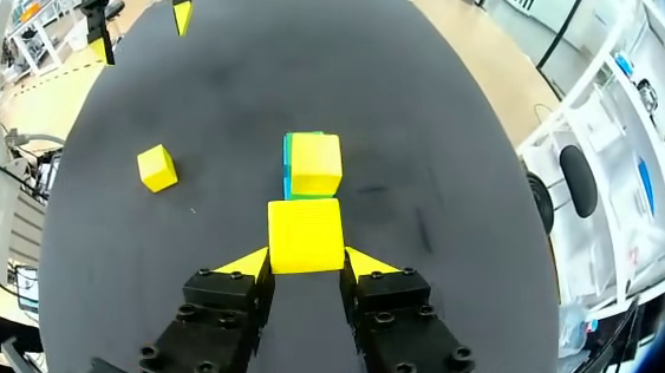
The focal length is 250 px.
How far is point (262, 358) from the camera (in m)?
0.154
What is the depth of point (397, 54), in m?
0.367
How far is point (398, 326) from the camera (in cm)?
6.0
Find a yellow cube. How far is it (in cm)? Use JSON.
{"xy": [306, 244], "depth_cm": 9.7}
